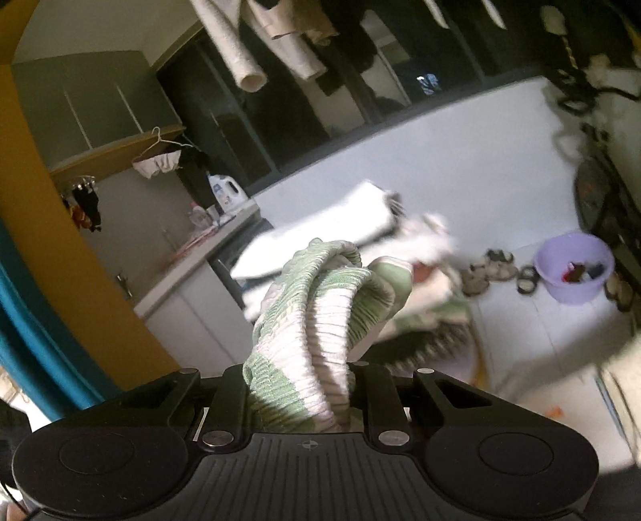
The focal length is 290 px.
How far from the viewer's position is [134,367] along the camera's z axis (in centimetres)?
93.5

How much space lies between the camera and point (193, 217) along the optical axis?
2.125 metres

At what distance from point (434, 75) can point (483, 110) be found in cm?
35.5

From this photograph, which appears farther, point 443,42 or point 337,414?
point 443,42

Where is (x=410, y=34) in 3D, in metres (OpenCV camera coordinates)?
(0.601, -1.435, 1.246)

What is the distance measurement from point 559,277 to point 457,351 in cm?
129.5

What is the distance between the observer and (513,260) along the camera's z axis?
1.585m

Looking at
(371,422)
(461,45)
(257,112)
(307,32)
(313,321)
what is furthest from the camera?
(257,112)

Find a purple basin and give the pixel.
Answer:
(573,267)

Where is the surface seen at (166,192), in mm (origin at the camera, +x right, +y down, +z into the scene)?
(-1047, -651, 2008)

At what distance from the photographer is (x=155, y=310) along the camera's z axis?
114.1 cm

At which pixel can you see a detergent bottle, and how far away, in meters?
(226, 192), 2.107 meters

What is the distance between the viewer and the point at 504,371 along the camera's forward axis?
1.076 m

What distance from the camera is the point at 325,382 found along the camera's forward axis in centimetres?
8.5

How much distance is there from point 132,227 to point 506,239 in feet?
7.818

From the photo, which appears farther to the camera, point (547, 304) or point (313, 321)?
point (547, 304)

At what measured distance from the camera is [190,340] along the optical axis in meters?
1.249

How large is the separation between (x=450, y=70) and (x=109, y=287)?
2.032 m

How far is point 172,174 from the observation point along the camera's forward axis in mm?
2099
